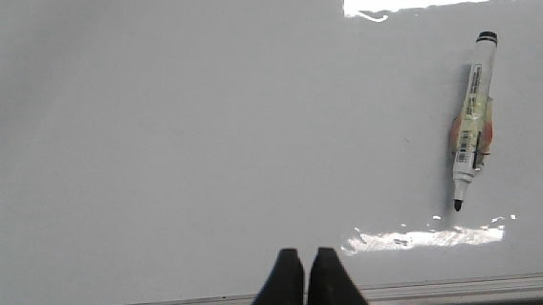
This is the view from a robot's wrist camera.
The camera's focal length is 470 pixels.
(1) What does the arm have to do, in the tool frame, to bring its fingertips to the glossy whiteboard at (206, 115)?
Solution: left by 0.074 m, then down by 0.034 m, then forward by 0.260 m
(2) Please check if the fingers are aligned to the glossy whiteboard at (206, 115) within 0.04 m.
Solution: no
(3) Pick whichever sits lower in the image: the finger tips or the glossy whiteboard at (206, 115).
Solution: the finger tips
